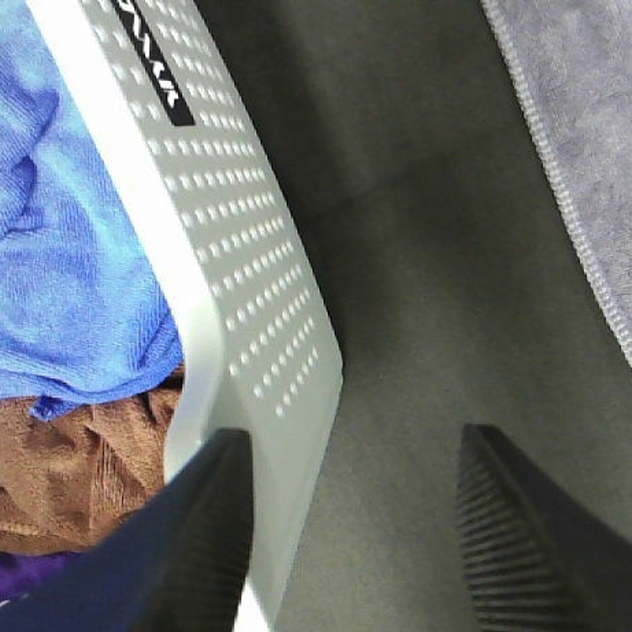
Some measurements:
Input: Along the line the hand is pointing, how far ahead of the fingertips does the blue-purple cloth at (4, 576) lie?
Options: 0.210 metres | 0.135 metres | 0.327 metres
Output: 0.135 metres
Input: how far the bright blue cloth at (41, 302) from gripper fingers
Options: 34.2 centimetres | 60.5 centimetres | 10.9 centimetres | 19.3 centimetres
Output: 19.3 centimetres
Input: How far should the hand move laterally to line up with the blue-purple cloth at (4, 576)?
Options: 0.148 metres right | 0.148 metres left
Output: 0.148 metres left
